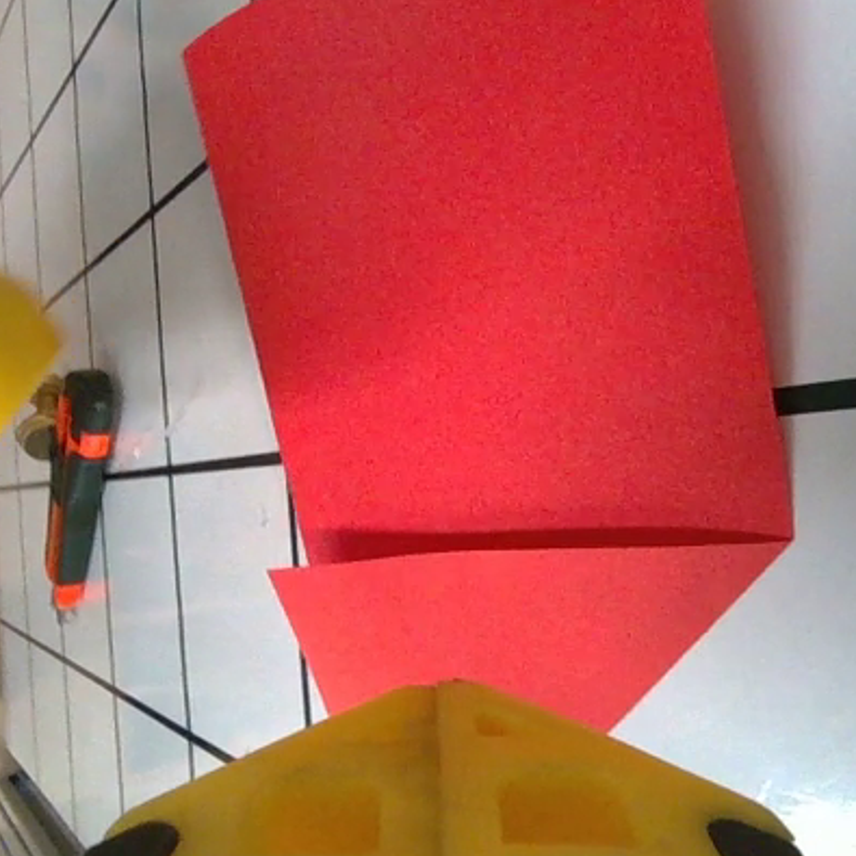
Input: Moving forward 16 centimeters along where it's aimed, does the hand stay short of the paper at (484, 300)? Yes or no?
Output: No.
